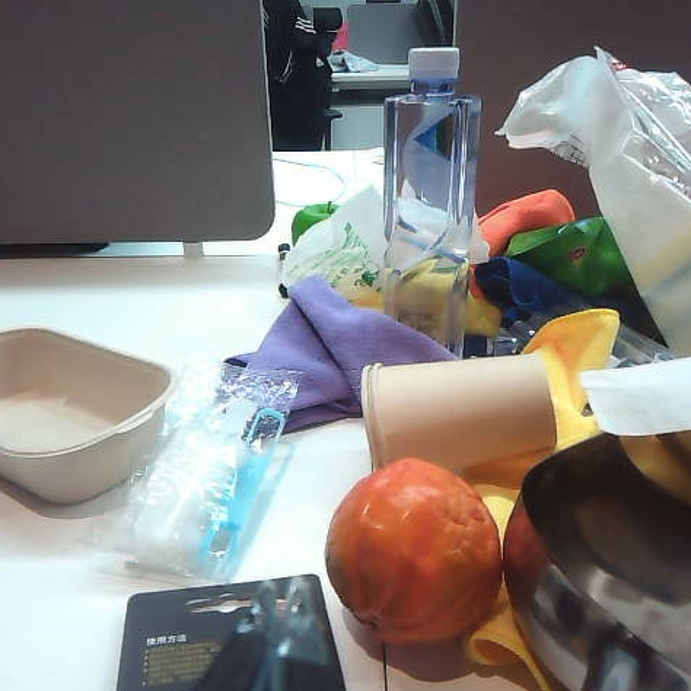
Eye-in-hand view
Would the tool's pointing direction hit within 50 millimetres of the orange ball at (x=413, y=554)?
No.
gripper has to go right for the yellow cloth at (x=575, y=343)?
Yes.
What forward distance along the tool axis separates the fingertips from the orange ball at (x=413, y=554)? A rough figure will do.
120 millimetres.
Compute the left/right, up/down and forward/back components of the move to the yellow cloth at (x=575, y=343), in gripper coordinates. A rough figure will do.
Right: 151 millimetres, down: 122 millimetres and forward: 311 millimetres.
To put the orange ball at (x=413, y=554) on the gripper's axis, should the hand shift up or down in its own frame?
Down.
